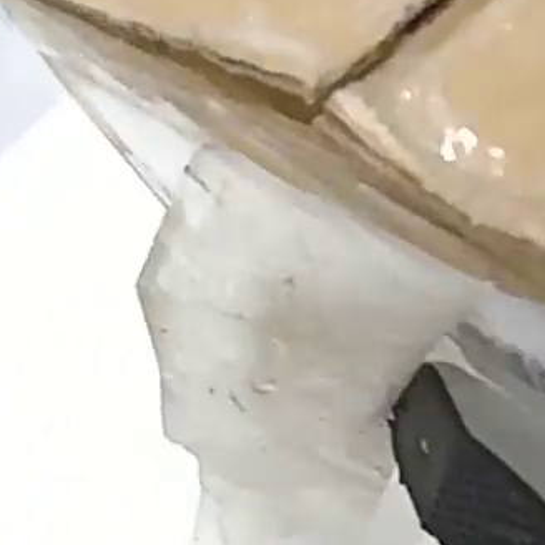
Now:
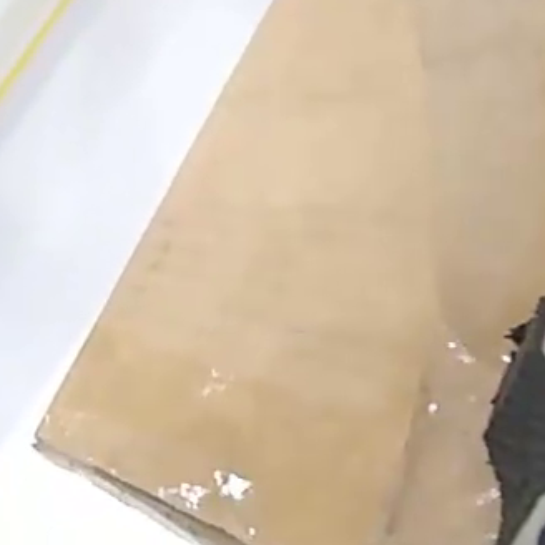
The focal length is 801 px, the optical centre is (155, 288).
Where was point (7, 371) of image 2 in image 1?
out of view
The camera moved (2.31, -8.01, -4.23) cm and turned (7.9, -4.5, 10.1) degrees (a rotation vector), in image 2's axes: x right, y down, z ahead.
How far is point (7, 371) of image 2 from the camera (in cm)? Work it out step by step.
Match in image 1: out of view, so can't triangulate
Depth by eye ≈ 188.1 cm
